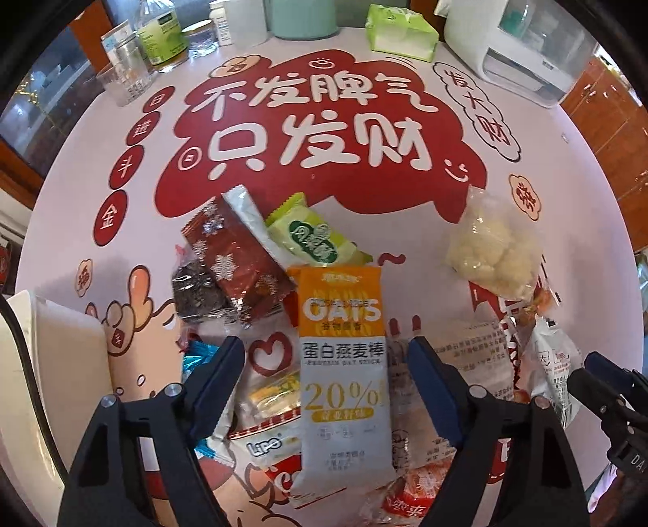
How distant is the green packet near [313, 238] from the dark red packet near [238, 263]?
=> approx. 0.048 m
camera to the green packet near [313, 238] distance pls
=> approx. 0.151 m
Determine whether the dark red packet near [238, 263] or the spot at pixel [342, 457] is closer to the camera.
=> the spot at pixel [342, 457]
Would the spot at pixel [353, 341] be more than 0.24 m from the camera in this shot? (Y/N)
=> N
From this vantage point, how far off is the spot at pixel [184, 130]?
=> approx. 0.202 m
